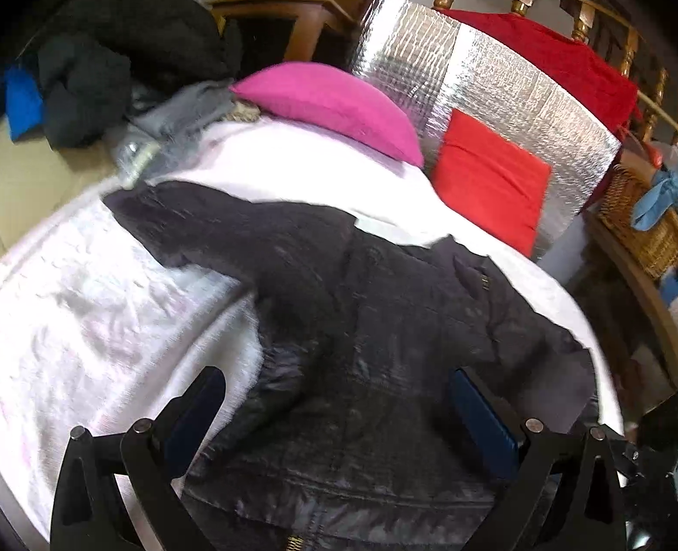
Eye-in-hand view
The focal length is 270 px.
Can you estimate how far the spot at column 149, row 244 is from the red cushion at column 489, row 185? [centimeters] Round it. Digits only.
79
is the black jacket at column 381, row 306 more distant from the lens than the spot at column 299, row 318
True or false?
true
Is it the case that the spot at column 388, row 487 lies farther from the camera than the spot at column 140, row 188? True or false?
false
Estimate depth: the spot at column 387, row 481. [centimeters] Round it. Digits only.
14
Report the depth value at the pink pillow. [centimeters] Round it. Digits only.
41
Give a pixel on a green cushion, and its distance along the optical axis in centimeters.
not in this picture
